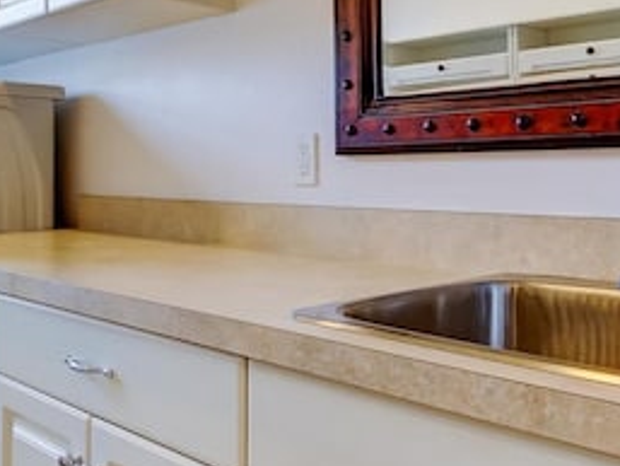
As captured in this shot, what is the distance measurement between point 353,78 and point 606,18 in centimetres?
50

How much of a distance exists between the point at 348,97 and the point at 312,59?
157 millimetres

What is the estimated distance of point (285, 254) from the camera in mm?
1743

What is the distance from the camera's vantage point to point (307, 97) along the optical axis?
66.9 inches

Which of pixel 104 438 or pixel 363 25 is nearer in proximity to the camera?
pixel 104 438

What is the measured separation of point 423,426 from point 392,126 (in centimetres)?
81

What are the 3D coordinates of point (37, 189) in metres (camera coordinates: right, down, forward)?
(-0.85, -0.14, 2.29)

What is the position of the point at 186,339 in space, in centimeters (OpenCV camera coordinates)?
(-17, 14, 106)

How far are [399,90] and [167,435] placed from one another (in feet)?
2.66

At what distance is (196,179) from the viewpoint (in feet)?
6.49

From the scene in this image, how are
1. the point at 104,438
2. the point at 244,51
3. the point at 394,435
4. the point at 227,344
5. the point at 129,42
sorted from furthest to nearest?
the point at 129,42 > the point at 244,51 > the point at 104,438 > the point at 227,344 > the point at 394,435

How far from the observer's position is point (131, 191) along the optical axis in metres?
2.19

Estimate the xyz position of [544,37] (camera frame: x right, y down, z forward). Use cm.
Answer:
(41, -35, 136)

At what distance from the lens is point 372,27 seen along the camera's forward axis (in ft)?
5.10

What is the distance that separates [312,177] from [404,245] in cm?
28

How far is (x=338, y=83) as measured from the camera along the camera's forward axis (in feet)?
5.28

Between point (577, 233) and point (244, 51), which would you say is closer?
point (577, 233)

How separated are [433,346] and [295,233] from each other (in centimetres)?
90

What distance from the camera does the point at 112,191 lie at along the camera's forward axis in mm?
2255

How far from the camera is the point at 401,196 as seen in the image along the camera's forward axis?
5.11 feet

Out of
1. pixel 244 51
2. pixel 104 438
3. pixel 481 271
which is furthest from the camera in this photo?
pixel 244 51

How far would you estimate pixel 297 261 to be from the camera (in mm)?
1615

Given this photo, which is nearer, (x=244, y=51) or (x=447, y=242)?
(x=447, y=242)
